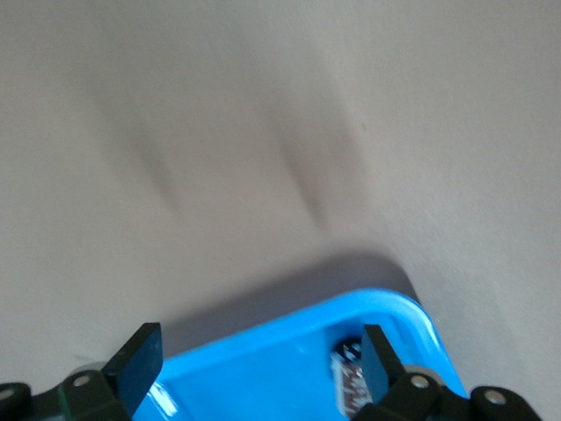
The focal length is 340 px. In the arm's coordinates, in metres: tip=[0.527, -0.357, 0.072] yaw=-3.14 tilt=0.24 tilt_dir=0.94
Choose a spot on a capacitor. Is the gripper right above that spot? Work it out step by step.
Capacitor: at (350, 384)
Where the gripper would land: (284, 273)
Offset right in the image ≈ 0.047 m
Offset up in the image ≈ -0.064 m
Image right, in the arm's axes = (cos(yaw), sin(yaw)) = (cos(-3.14), sin(-3.14)) = (-1.000, -0.002)
Image up, in the arm's axes = (-sin(yaw), cos(yaw)) = (0.002, -1.000)
Move = offset right × image right + offset up × image up = 0.047 × (-1.000, -0.002) + (-0.064) × (0.002, -1.000) = (-0.047, 0.064) m
Target = tip + move = (0.527, -0.357) + (-0.047, 0.064) = (0.480, -0.293) m
Length of the move = √((-0.047)² + 0.064²) = 0.079 m
Lined up (within 0.02 m)? 0.079 ≥ 0.02, so no
